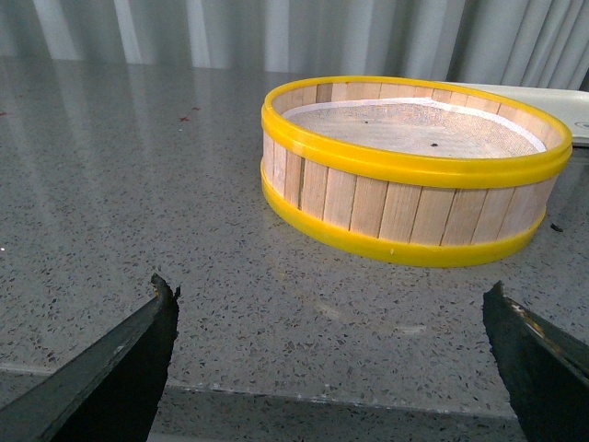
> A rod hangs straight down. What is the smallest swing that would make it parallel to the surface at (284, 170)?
2 degrees
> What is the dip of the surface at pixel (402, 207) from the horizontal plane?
90 degrees
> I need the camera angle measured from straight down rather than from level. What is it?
58 degrees
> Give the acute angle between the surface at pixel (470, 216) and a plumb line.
1 degree
